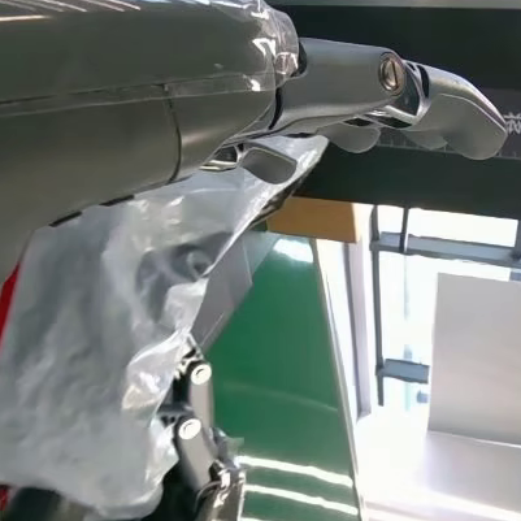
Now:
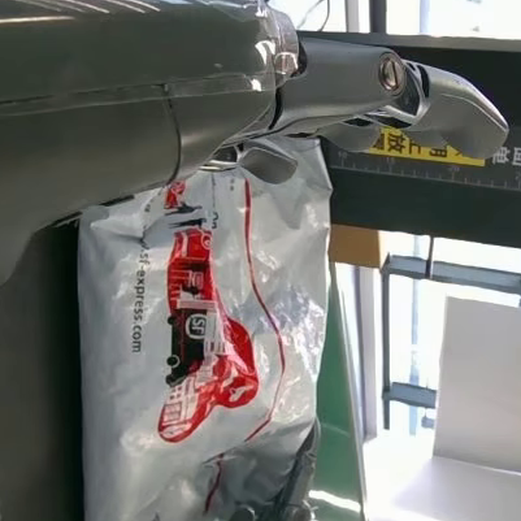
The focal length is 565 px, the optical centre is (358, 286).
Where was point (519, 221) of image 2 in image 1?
[491, 188]
